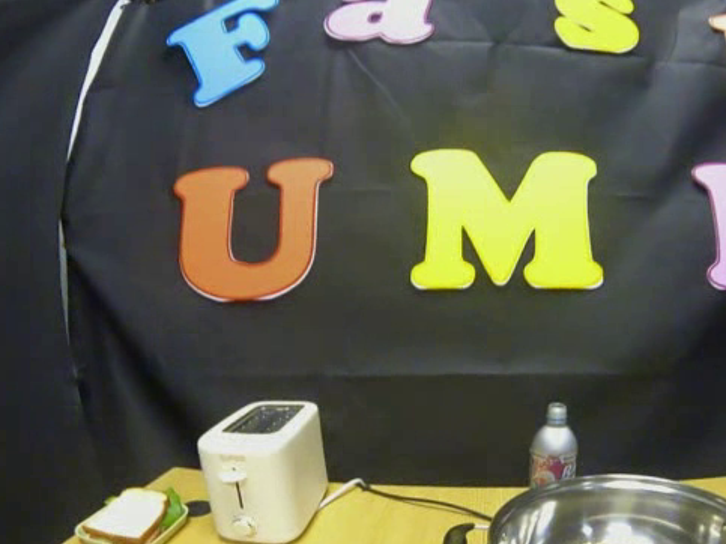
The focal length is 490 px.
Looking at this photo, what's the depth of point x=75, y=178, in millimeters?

955 mm

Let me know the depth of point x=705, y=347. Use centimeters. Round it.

71 cm

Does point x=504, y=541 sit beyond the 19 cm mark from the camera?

yes

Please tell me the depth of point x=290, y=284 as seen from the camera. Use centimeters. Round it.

86 cm

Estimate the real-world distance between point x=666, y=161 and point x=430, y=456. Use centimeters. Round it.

78 cm

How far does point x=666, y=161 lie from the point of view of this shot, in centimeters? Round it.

78 cm

